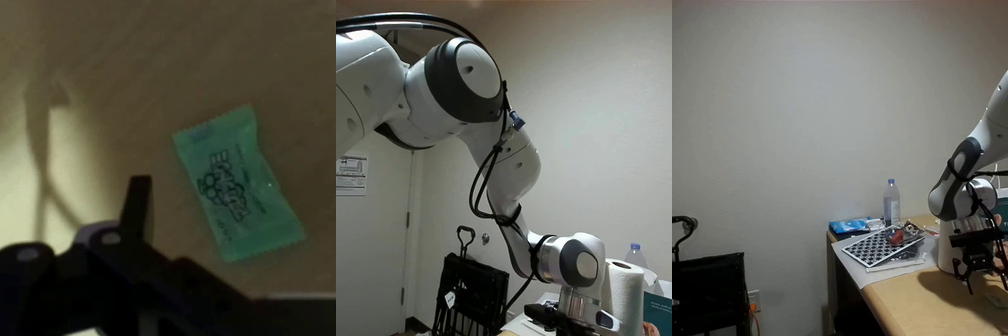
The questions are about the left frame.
(1) Estimate how far from the lens the small mint-green wrapped packet at (x=240, y=189) is.
A. 0.192 m
B. 0.093 m
Solution: A. 0.192 m
(2) Quick one: is the small mint-green wrapped packet at (x=240, y=189) under 0.02 m wide?
A. Yes
B. No
Solution: B. No
(3) What length does the small mint-green wrapped packet at (x=240, y=189) have?
A. 0.059 m
B. 0.213 m
C. 0.112 m
Solution: A. 0.059 m
